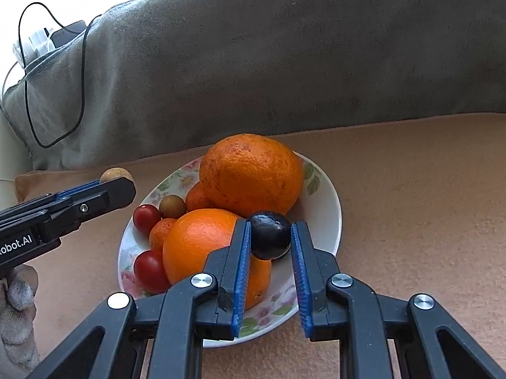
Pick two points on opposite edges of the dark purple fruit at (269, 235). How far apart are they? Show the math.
Real span ≈ 2.2 cm
Edge pixels: (268, 212), (272, 259)
Span in the image = √((272 - 268)² + (259 - 212)²) = 47 px
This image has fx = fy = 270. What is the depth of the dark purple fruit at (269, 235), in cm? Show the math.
Distance = focal length · real span / span in the image = 270 · 2.2 / 47 = 12.6 cm
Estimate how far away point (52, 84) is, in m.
0.260
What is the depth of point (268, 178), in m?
0.162
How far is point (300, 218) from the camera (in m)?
0.195
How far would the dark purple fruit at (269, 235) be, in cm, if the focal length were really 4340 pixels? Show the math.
Distance = focal length · real span / span in the image = 4340 · 2.2 / 47 = 203.1 cm
